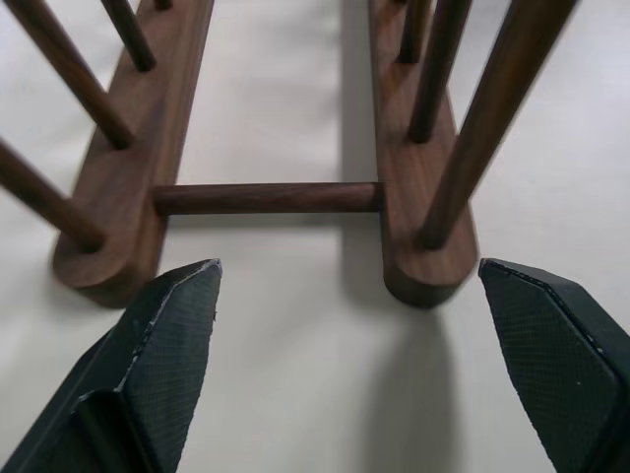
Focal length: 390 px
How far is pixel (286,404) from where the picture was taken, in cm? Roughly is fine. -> Maybe 10 cm.
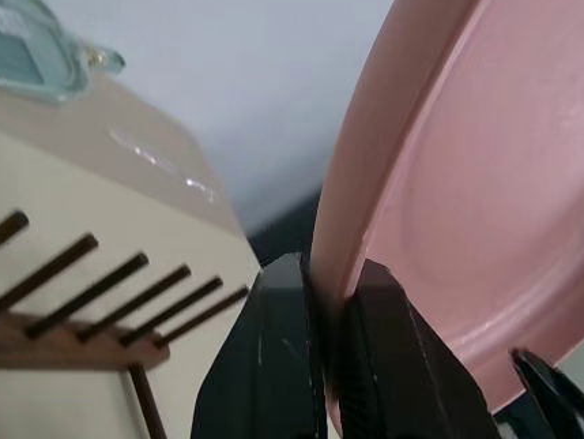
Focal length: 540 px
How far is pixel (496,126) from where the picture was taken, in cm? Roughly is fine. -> Maybe 12 cm.
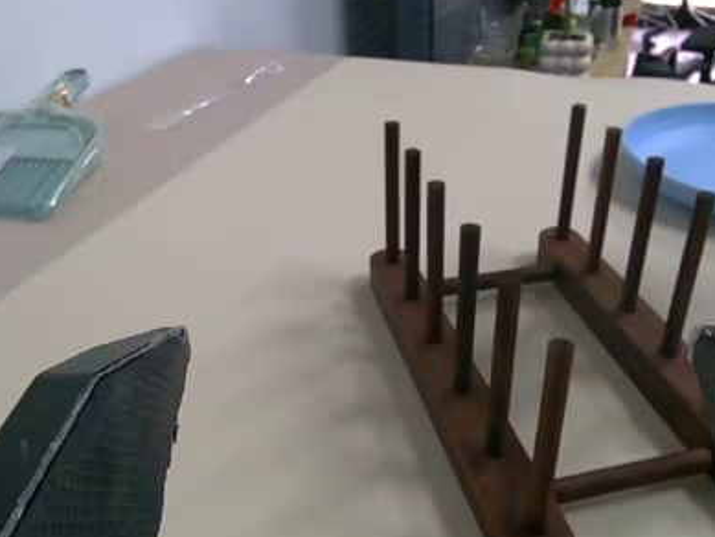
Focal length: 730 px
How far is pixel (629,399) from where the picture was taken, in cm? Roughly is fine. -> Maybe 31 cm.
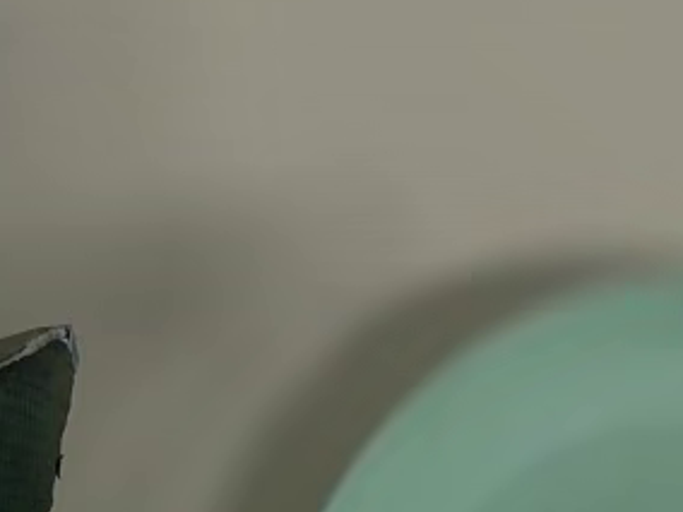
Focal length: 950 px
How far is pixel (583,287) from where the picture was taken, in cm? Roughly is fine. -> Maybe 20 cm.
